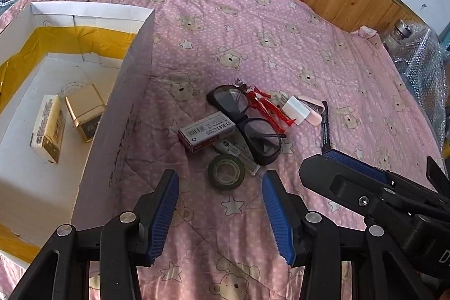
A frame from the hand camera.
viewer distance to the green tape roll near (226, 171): 288 mm
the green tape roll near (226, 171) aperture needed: 49 mm
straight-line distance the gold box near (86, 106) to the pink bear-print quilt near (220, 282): 267 mm
